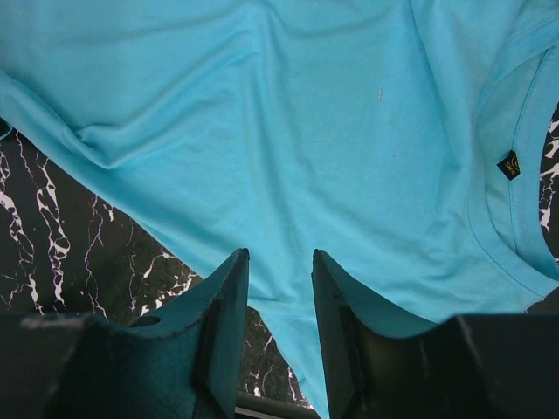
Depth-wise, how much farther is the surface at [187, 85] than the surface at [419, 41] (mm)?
39 millimetres
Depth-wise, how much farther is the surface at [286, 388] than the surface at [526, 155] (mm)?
102 millimetres
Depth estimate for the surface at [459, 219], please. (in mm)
279 millimetres
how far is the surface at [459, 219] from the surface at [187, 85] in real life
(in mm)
256 millimetres
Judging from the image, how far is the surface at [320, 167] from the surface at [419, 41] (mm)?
121 millimetres
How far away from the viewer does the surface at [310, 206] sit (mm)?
304 millimetres
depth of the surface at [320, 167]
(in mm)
295 millimetres
